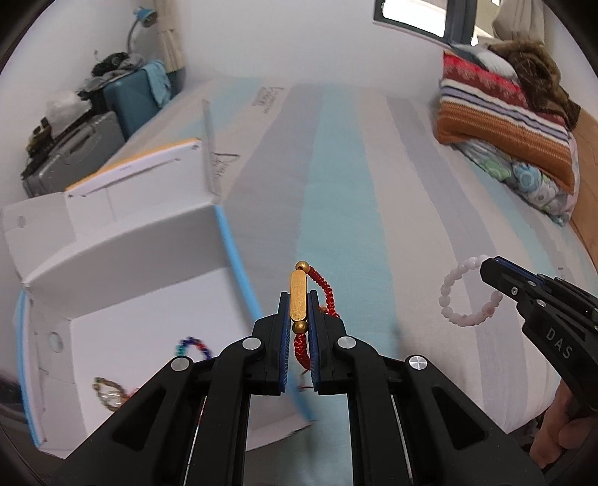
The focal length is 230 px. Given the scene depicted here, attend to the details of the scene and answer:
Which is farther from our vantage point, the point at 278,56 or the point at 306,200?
the point at 278,56

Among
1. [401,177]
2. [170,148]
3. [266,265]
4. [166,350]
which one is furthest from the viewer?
[401,177]

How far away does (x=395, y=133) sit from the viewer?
0.693m

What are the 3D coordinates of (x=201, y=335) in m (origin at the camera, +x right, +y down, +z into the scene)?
(-0.122, 0.113, 0.259)

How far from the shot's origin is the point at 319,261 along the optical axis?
33.8 centimetres

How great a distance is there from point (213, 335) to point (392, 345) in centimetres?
23.1

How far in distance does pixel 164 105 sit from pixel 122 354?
1.120m

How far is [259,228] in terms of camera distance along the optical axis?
37.6 centimetres

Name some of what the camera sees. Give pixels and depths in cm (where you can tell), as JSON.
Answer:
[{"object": "red cord bracelet", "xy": [324, 290]}, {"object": "open white box", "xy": [157, 307], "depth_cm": 27.4}]

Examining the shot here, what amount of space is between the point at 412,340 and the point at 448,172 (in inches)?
22.15

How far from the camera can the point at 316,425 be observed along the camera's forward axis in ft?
0.664

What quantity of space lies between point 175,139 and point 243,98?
0.371 meters

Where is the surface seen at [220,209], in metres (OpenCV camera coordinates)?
(-0.082, -0.039, 0.233)

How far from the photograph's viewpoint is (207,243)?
0.899ft

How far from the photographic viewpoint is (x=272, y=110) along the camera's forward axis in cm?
74.4

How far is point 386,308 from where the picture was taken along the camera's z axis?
29.4 centimetres

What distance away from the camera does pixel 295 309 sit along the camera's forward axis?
0.106m

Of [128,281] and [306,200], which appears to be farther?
[306,200]
